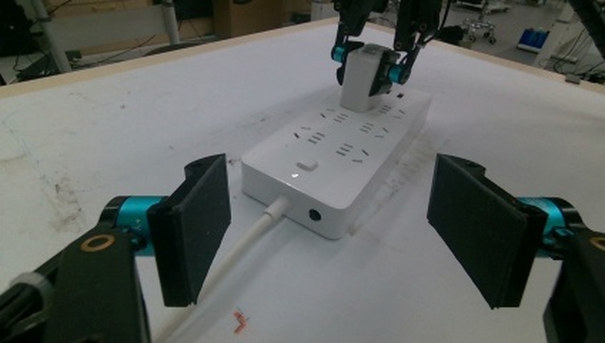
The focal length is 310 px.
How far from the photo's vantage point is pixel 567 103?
41.3 centimetres

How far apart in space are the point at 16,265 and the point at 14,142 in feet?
0.484

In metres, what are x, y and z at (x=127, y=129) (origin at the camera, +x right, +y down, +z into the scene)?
(-0.168, -0.040, 0.296)

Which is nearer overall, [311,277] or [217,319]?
[217,319]

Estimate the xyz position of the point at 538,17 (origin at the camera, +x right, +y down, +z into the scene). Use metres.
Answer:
(2.688, -1.749, 3.502)

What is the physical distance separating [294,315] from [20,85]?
1.468 feet

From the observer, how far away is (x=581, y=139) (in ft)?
1.107

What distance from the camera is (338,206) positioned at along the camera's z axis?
0.624 feet

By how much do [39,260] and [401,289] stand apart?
215 mm

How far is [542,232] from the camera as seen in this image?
7.0 centimetres

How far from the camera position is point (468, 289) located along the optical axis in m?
0.185

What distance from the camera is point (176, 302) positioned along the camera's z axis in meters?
0.078

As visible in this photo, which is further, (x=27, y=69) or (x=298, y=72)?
(x=27, y=69)

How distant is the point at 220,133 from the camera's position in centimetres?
29.8

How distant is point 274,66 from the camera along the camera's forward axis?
1.448ft

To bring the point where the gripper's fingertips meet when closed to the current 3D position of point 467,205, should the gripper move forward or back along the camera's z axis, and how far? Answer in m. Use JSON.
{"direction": "back", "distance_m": 0.023}

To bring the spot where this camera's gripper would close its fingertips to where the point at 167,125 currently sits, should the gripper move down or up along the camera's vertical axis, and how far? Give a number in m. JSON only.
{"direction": "up", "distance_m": 0.048}

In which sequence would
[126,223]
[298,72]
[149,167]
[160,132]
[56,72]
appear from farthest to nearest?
[56,72] > [298,72] > [160,132] > [149,167] > [126,223]

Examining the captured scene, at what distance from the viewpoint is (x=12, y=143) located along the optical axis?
10.49 inches

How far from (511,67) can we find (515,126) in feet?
0.755

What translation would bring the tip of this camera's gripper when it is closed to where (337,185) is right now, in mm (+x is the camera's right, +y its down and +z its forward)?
(13, 7, 94)

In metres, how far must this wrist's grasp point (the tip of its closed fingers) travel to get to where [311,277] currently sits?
0.096

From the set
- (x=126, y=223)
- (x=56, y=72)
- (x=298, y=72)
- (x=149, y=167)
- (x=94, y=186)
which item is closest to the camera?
(x=126, y=223)

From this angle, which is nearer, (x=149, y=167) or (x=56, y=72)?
(x=149, y=167)

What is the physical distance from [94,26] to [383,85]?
1787 millimetres

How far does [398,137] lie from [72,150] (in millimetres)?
279

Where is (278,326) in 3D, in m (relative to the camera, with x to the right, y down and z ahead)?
(-0.012, 0.081, 0.161)
